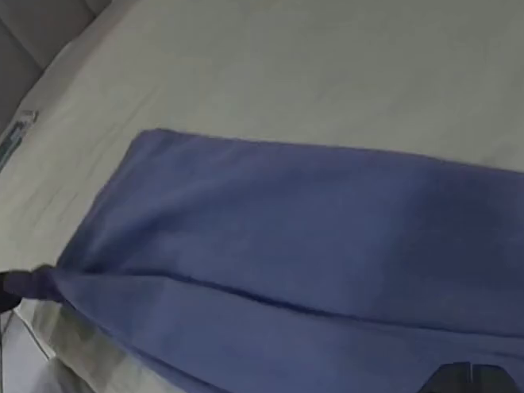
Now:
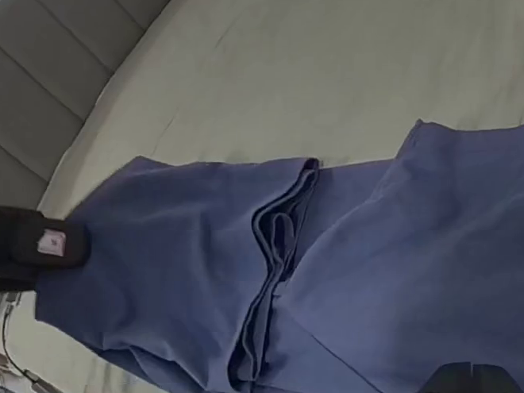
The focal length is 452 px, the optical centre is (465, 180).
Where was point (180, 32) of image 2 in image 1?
out of view
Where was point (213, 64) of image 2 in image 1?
out of view
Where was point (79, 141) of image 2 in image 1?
[86, 38]
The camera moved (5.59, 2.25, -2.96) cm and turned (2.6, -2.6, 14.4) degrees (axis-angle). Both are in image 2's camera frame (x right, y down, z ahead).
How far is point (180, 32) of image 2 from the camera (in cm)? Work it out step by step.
Same point in image 1: out of view, so can't triangulate
Depth by eye ≈ 72.0 cm
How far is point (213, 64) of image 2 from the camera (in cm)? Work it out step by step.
Same point in image 1: out of view, so can't triangulate
Depth by eye ≈ 53.7 cm
